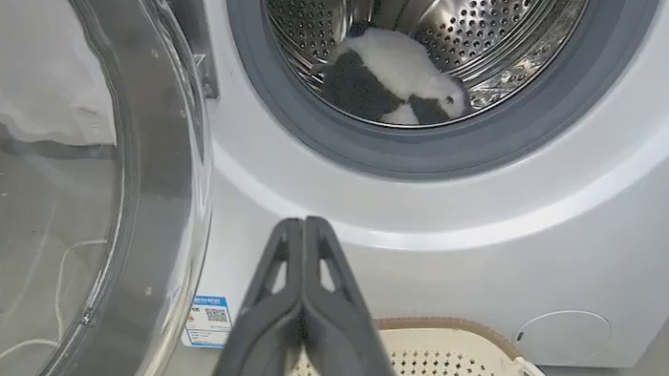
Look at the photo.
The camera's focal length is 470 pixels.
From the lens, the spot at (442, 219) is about fifty centimetres away.
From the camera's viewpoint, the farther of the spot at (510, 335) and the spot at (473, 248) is the spot at (510, 335).
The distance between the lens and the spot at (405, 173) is forty-eight centimetres.
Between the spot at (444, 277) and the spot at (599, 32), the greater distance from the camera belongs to the spot at (444, 277).
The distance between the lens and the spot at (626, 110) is forty-two centimetres.
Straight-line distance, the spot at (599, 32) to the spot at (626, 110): eight centimetres.
